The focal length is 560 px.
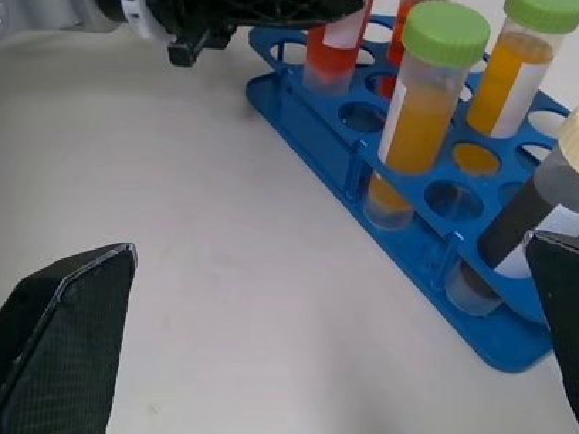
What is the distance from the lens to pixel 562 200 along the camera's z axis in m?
0.199

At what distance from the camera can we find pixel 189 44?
27.8cm

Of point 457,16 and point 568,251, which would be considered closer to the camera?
point 568,251

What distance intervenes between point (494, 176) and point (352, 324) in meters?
0.102

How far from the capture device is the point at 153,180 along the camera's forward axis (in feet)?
1.023

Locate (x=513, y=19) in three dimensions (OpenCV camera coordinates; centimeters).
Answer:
(10.4, -9.2, 26.0)

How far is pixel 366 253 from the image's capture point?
29.4cm

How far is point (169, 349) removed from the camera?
24.3 centimetres

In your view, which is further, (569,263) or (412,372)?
(412,372)

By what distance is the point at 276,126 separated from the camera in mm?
348

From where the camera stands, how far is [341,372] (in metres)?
0.245

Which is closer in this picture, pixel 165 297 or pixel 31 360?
pixel 31 360

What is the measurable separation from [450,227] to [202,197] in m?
0.133

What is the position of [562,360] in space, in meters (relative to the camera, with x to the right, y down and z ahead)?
(0.042, 0.022, 0.087)

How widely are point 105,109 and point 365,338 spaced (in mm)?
213

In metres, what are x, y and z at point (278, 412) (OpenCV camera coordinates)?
(-0.004, 0.080, 0.229)

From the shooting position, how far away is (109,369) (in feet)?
0.278

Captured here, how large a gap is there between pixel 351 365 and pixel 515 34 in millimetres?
171

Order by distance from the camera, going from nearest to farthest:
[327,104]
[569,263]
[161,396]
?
[569,263], [161,396], [327,104]

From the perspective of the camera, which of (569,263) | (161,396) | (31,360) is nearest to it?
(31,360)

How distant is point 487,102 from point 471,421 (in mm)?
159

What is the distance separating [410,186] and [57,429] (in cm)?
22.2

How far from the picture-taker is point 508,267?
0.767 ft
